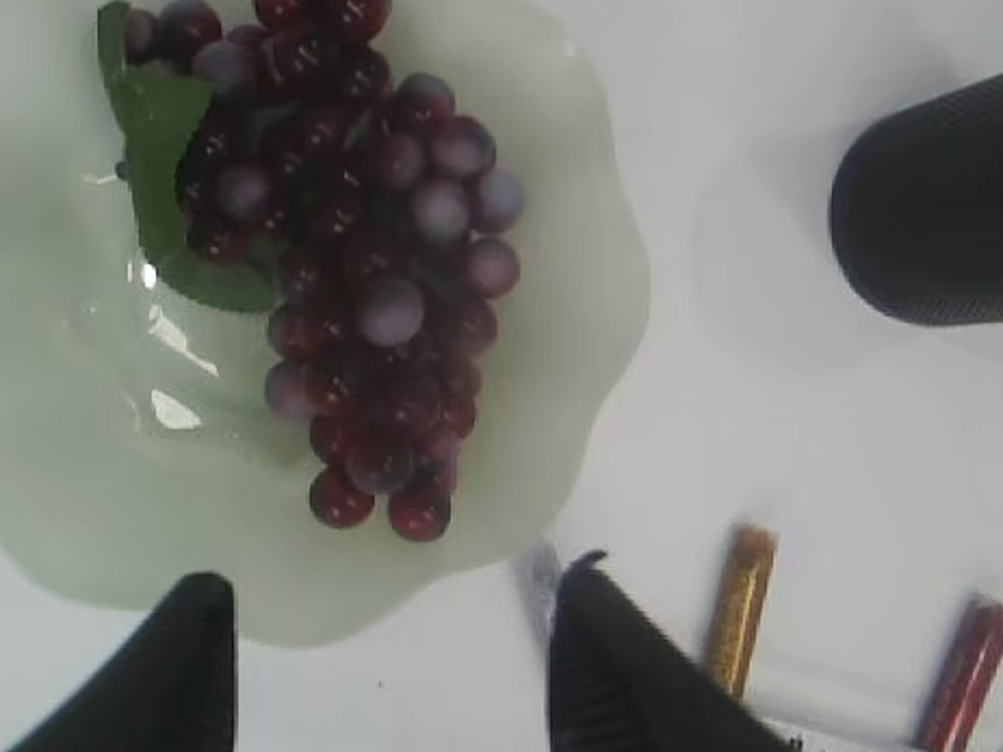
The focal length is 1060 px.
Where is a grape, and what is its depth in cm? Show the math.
Location: (391, 304)
Edge pixels: (389, 276), (389, 345)
Span in the image = 345 - 276 = 69 px
True span ~ 1.8 cm
Depth = focal length * true span / span in the image = 1060 * 1.8 / 69 = 27.7 cm
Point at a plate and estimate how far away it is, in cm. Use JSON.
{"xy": [94, 402], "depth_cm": 33.5}
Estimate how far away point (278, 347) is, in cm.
29.9
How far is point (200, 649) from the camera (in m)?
0.098
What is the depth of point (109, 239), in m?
0.342
